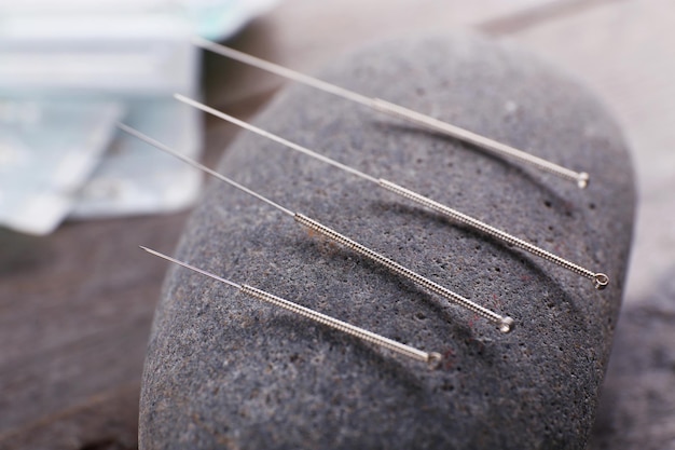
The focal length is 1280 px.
farther from viewpoint pixel <603, 340> vs pixel <321, 90> ... pixel <321, 90>
depth at the needle seen at <416, 198> ... 144 millimeters
pixel <316, 177> range from camera ... 150 millimeters
pixel <580, 121> camera range ... 162 millimeters
est. distance pixel <316, 177> to the needle seen at <416, 198> ... 13 millimeters
range pixel <321, 90> to pixel <603, 340> ... 49 millimeters
